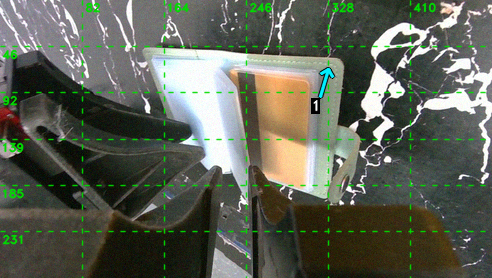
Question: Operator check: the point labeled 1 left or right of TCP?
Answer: Right

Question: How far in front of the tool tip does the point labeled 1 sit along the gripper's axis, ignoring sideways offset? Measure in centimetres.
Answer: Around 3.5 centimeters

